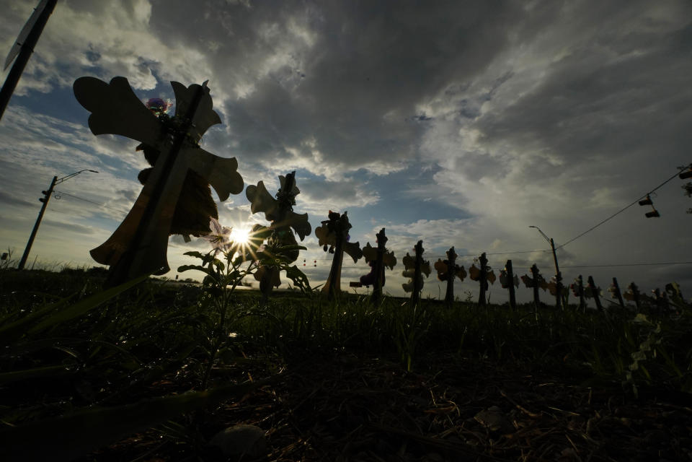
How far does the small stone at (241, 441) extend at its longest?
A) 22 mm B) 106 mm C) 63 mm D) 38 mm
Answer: C
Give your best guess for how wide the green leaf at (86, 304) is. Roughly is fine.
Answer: 14 mm.
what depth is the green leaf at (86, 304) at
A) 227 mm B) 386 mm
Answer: B
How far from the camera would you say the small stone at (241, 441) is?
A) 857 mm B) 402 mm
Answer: B
